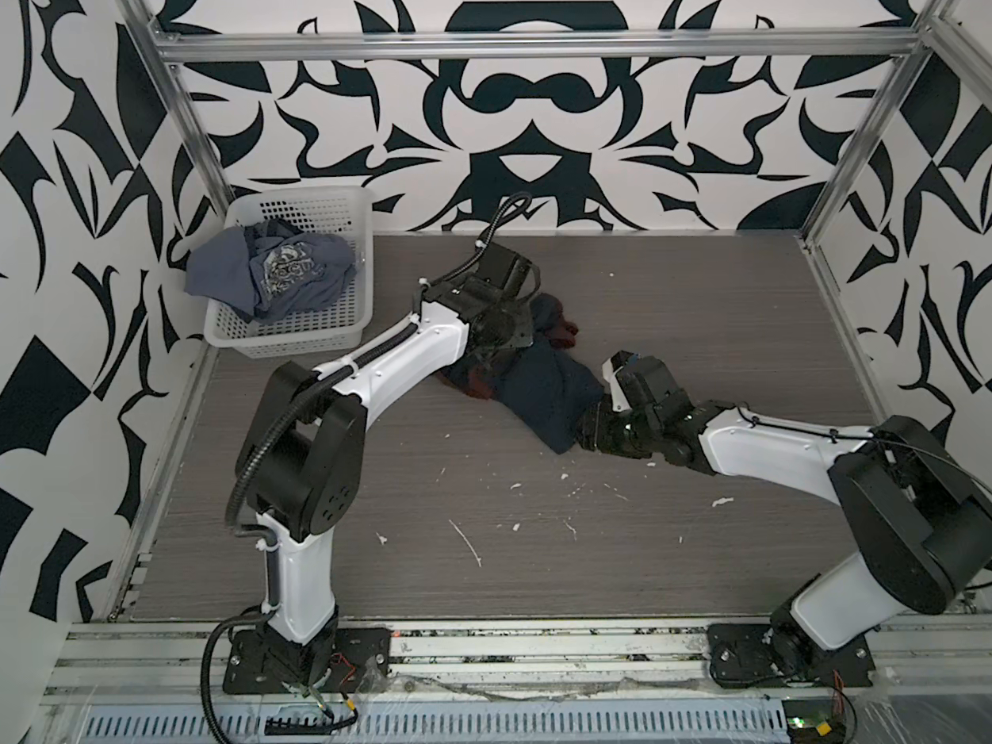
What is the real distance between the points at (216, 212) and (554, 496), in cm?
84.5
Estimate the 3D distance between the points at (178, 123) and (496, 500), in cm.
82.8
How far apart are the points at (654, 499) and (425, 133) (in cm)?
73.4
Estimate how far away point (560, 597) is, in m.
0.806
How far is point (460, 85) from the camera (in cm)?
102.8
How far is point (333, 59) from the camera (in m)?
0.988
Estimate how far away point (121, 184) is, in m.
0.902
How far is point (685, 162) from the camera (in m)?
1.159
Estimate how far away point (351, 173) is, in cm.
117.8
